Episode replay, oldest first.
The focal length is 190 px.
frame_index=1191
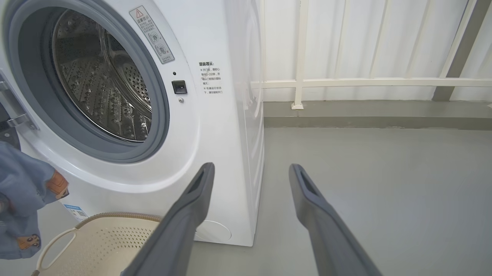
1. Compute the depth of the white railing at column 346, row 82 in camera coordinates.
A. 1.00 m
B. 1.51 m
A
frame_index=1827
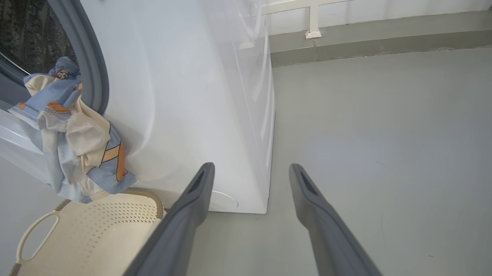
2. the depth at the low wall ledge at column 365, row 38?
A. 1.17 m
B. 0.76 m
B
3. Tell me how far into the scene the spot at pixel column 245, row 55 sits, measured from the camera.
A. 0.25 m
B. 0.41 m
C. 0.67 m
A
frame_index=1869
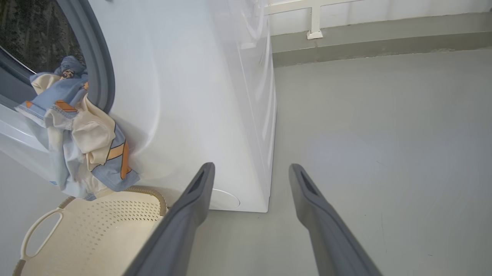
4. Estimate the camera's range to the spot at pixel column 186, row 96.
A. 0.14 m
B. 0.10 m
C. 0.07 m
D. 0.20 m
D
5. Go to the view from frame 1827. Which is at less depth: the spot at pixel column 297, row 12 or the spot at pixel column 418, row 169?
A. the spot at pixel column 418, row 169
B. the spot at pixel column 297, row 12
A
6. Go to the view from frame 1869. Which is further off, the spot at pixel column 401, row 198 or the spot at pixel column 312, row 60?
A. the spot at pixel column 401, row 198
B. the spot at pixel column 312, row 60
B
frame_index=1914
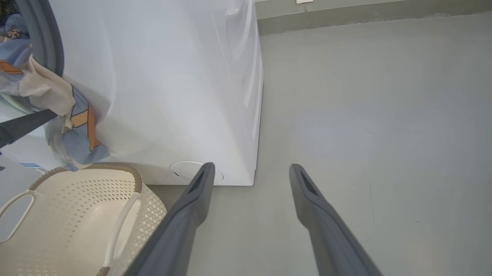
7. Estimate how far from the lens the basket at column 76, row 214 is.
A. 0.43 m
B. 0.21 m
A
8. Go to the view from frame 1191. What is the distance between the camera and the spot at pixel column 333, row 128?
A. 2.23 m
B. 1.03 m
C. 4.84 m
B
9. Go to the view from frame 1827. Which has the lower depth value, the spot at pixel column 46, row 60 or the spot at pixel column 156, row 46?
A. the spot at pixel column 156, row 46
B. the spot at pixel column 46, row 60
A
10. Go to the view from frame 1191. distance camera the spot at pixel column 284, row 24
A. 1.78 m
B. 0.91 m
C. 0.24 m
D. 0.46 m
B
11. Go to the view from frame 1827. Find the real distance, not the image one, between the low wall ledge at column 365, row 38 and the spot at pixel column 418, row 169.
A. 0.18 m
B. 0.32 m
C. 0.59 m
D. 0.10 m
C
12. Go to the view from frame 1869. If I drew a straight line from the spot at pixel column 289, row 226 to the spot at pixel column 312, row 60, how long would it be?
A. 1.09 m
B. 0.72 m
B
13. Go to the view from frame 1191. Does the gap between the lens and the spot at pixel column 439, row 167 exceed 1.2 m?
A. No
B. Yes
A
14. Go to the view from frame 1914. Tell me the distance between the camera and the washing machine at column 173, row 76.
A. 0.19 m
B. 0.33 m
A
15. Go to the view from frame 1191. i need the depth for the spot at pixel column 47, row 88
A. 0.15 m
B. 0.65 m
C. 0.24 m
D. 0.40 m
D
